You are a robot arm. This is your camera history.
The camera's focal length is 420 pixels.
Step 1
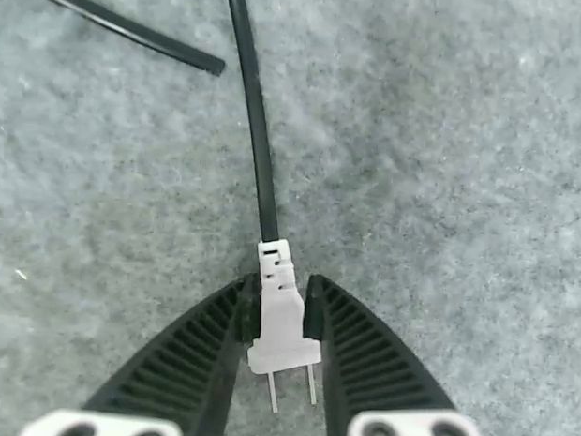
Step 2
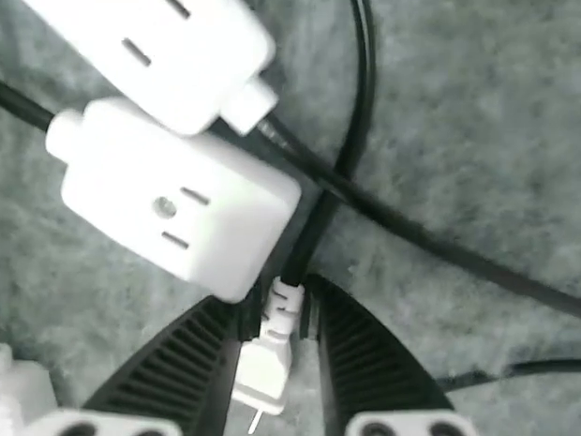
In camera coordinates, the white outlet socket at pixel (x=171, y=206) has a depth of 97mm.
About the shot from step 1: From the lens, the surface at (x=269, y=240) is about 139mm away.
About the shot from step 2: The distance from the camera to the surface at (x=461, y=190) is 109mm.
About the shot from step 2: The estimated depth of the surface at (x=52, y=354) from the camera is 135mm.
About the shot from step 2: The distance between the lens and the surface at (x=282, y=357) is 117mm.
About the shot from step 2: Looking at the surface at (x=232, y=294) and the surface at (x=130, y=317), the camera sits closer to the surface at (x=232, y=294).
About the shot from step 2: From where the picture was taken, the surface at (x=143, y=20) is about 81mm away.
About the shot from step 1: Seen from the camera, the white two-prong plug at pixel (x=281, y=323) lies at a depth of 131mm.
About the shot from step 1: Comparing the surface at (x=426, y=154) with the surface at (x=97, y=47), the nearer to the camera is the surface at (x=97, y=47).
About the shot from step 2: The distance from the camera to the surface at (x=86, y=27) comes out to 81mm.
